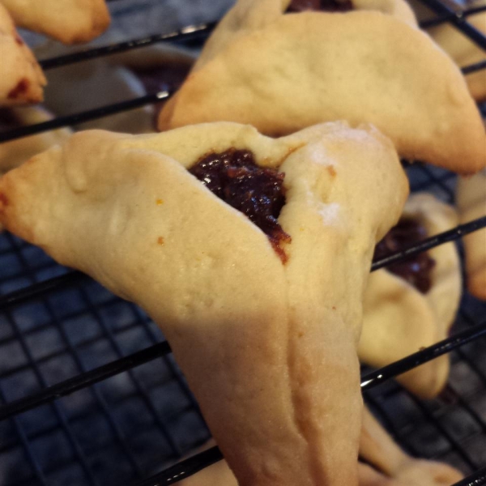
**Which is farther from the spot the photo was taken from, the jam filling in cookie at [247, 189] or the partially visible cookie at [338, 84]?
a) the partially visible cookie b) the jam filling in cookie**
a)

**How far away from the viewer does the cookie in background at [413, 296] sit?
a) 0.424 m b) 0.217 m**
b)

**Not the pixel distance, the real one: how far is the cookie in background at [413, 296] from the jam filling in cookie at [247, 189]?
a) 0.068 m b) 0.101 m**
a)

